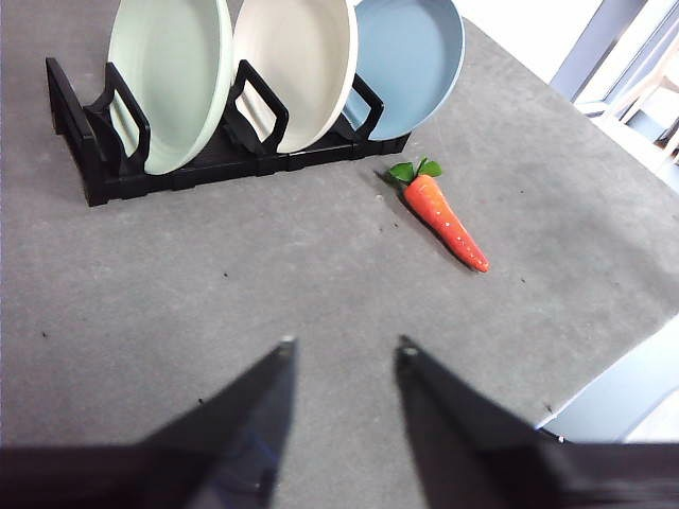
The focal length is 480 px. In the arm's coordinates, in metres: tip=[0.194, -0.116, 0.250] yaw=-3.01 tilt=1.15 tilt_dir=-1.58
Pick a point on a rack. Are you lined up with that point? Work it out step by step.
Rack: pixel (97, 171)
Spot straight below the gripper: below the picture
Offset right in the picture ≈ -0.164 m
Offset up in the picture ≈ 0.266 m
Picture right, in the arm's axes = (cos(yaw), sin(yaw)) = (cos(-3.01), sin(-3.01)) = (-0.991, -0.131)
Picture up, in the arm's axes = (-sin(yaw), cos(yaw)) = (0.131, -0.991)
Move = offset right × picture right + offset up × picture up = -0.164 × (-0.991, -0.131) + 0.266 × (0.131, -0.991) = (0.197, -0.242) m
Target = tip + move = (0.194, -0.116) + (0.197, -0.242) = (0.391, -0.358) m
Distance to move = √(0.197² + (-0.242)²) = 0.312 m
Lined up (within 0.02 m)? 0.312 ≥ 0.02, so no
